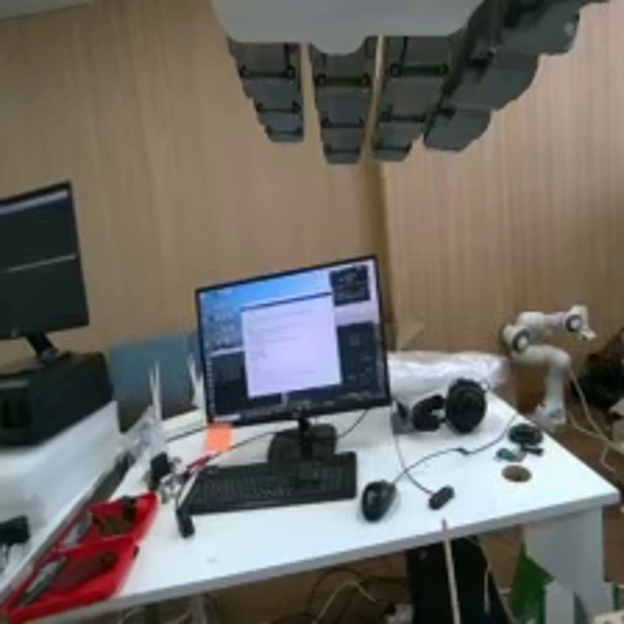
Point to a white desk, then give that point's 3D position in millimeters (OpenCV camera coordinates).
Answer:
(416, 480), at (237, 303, 900)

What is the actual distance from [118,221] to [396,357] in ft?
7.62

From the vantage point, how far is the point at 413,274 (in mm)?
2585

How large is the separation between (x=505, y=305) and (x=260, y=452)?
215.3 cm

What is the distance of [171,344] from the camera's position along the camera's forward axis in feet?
8.32

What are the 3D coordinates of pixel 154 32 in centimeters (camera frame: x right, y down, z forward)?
(-110.6, -144.1, 259.5)

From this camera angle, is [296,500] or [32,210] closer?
[296,500]

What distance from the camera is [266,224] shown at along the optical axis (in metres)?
2.73

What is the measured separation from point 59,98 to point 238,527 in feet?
9.15

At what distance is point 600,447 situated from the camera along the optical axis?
2358 millimetres

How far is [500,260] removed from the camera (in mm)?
2622

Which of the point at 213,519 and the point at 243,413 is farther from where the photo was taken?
the point at 243,413

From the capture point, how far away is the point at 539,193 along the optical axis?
8.570ft

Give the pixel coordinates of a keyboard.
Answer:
(274, 483)

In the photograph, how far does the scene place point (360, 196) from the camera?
2741 millimetres

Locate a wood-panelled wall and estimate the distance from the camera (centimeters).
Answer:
(137, 182), 267.6 centimeters

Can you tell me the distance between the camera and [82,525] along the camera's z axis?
35.55 inches

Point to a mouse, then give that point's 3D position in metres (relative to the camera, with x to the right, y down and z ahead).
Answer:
(377, 500), at (0.131, 0.304, 0.811)

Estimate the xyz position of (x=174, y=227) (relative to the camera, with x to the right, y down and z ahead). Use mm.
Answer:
(-1009, -449, 2709)

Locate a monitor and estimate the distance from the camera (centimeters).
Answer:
[293, 341], 110.1 centimeters

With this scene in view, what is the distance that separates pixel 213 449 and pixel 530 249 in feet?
8.02
